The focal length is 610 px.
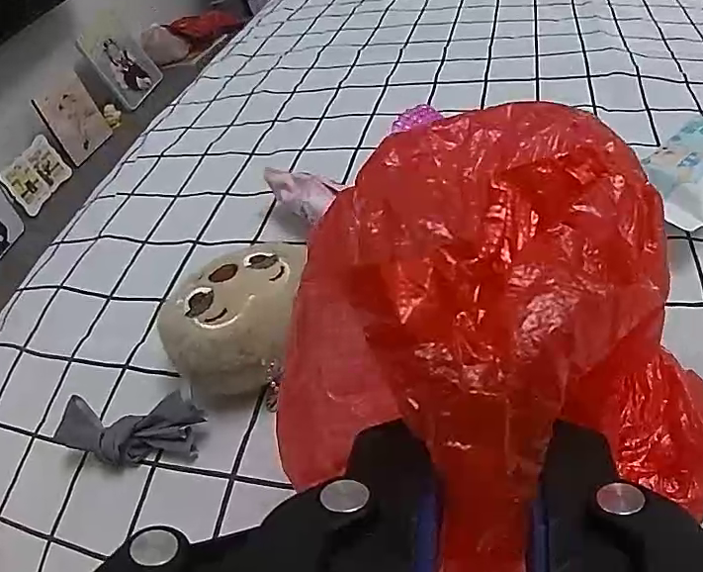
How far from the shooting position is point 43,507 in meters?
0.234

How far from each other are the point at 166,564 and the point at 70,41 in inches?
63.38

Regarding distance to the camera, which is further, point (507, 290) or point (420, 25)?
point (420, 25)

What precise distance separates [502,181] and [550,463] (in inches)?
1.97

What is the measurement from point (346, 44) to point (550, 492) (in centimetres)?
52.6

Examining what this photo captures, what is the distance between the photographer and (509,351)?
0.087m

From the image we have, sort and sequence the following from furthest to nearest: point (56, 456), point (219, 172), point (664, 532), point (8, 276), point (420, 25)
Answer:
1. point (8, 276)
2. point (420, 25)
3. point (219, 172)
4. point (56, 456)
5. point (664, 532)

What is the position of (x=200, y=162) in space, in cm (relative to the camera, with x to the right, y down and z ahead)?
(-11.0, -8.5, 42.0)

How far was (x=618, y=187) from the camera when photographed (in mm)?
104

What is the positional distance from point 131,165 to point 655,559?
1.471 feet

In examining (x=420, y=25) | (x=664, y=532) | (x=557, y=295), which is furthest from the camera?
(x=420, y=25)

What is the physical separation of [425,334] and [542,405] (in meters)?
0.020

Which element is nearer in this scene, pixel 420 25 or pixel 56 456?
pixel 56 456

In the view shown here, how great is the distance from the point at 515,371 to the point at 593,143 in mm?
52

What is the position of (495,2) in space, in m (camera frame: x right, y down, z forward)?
(0.140, -0.291, 0.563)

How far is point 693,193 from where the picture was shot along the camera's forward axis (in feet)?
0.809

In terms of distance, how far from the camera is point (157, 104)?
4.733 ft

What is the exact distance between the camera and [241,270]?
25.6cm

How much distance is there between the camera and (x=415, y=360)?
0.090 metres

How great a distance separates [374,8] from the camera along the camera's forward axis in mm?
604

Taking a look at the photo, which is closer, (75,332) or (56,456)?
(56,456)

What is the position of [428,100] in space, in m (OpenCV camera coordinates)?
(0.053, -0.134, 0.422)

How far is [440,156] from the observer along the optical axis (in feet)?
0.367
